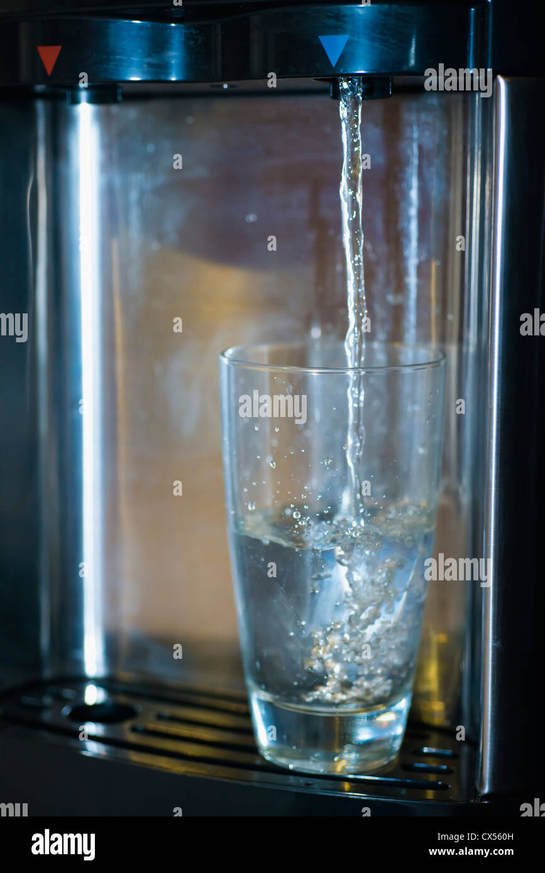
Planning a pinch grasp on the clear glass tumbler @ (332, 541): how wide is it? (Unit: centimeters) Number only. 6.8
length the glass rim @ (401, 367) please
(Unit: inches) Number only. 3.1
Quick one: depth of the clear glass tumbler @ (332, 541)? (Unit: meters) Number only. 0.547
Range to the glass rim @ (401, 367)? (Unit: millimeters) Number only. 546
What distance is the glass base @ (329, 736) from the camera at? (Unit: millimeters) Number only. 556
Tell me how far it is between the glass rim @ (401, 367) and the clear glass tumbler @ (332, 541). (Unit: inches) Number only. 2.5
